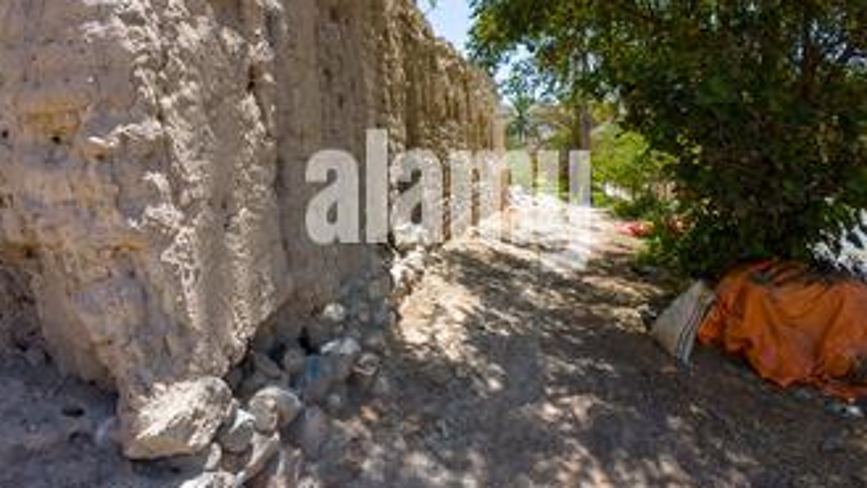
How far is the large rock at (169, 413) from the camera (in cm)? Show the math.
Opposite edges: (120, 429), (232, 408)
Physical size ≈ 38.6 cm
Apparent size = sqrt((232 - 120)^2 + (429 - 408)^2) = 114 px
Focal length ≈ 710 px
Distance = focal length * physical size / apparent size = 710 * 38.6 / 114 = 240.4 cm
